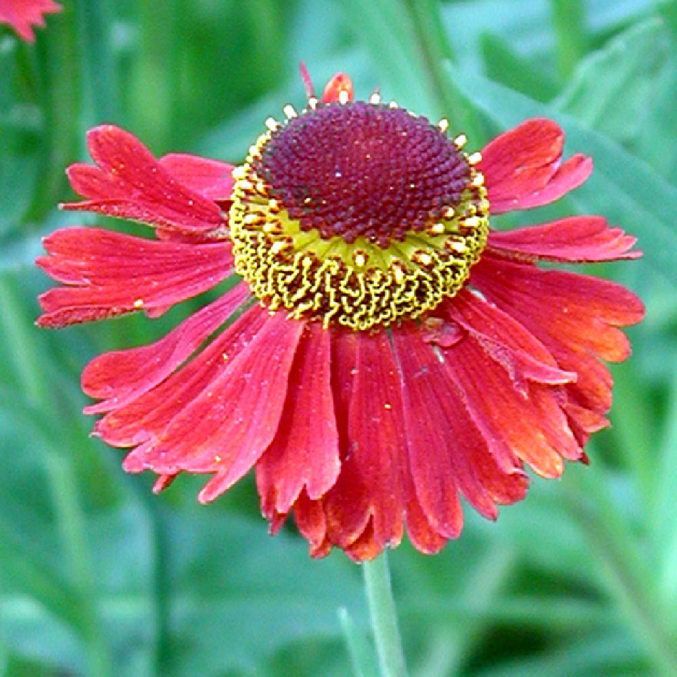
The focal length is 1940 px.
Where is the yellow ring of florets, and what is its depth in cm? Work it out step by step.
Position in the image: (355, 264)
Edge pixels: (233, 248), (474, 262)
Size in the image = √((474 - 233)² + (262 - 248)²) = 241 px
Physical size ≈ 2.0 cm
Depth = focal length · physical size / size in the image = 1940 · 2.0 / 241 = 16.1 cm
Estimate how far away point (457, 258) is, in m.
0.162
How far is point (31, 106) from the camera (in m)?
0.217
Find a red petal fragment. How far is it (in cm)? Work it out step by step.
Position in the image: (369, 450)
Edge pixels: (353, 541), (378, 332)
Size in the image = √((378 - 353)² + (541 - 332)²) = 210 px
Physical size ≈ 1.7 cm
Depth = focal length · physical size / size in the image = 1940 · 1.7 / 210 = 15.7 cm
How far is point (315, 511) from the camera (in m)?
0.150
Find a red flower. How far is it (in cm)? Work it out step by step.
Position in the image: (350, 319)
Edge pixels: (37, 262), (626, 351)
Size in the image = √((626 - 37)² + (351 - 262)²) = 596 px
Physical size ≈ 4.9 cm
Depth = focal length · physical size / size in the image = 1940 · 4.9 / 596 = 15.9 cm
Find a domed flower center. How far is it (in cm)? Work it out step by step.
Position in the image: (357, 214)
Edge pixels: (229, 219), (487, 212)
Size in the image = √((487 - 229)² + (219 - 212)²) = 258 px
Physical size ≈ 2.1 cm
Depth = focal length · physical size / size in the image = 1940 · 2.1 / 258 = 15.8 cm
